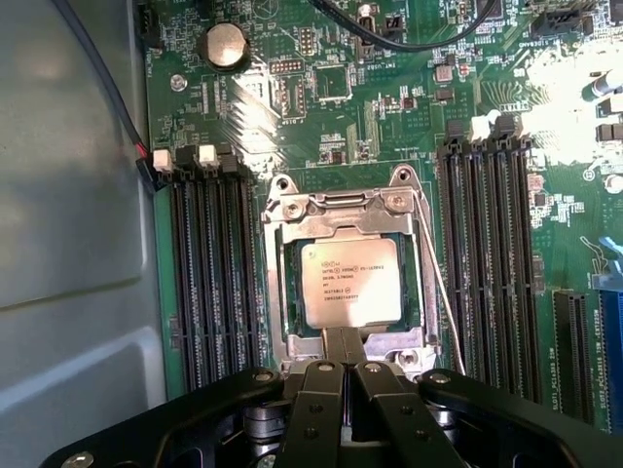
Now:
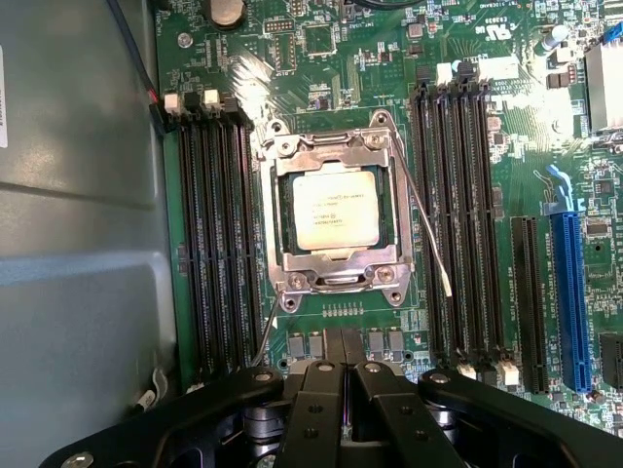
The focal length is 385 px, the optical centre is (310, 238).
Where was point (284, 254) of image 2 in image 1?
[290, 336]
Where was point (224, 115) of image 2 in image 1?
[222, 174]
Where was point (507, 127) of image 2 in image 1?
[550, 186]
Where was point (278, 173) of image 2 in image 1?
[285, 240]
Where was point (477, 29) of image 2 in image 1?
[516, 72]
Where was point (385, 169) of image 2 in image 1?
[409, 237]
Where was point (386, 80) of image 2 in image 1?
[410, 130]
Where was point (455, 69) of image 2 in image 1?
[492, 122]
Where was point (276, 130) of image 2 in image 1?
[283, 187]
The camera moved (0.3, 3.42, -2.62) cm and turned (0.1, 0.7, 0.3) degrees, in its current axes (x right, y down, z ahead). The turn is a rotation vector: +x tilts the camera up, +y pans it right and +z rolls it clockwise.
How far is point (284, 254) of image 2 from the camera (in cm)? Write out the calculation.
Same point in image 1: (290, 336)
Lens distortion: small
With the camera's turn undone = (290, 336) rotated by (-0.1, -0.7, -0.3) degrees = (286, 337)
Parallax in y = 337 − 254 = 83 px
Pixels from centre = 337 − 238 = 99 px
Depth = (focal length × move down − pixels from centre × move ahead) / parallax = (385 × 3.42 − 99 × (-2.62)) / 83 = (1316.7 − (-259.38)) / 83 = 1576.08 / 83 = 19.0 cm
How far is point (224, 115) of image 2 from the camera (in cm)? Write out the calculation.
Same point in image 1: (222, 174)
Lens distortion: small
With the camera's turn undone = (222, 174) rotated by (-0.1, -0.7, -0.3) degrees = (217, 175)
Parallax in y = 175 − 115 = 60 px
Pixels from centre = 175 − 238 = -63 px
Depth = (focal length × move down − pixels from centre × move ahead) / parallax = (385 × 3.42 − (-63) × (-2.62)) / 60 = (1316.7 − 165.06) / 60 = 1151.64 / 60 = 19.2 cm
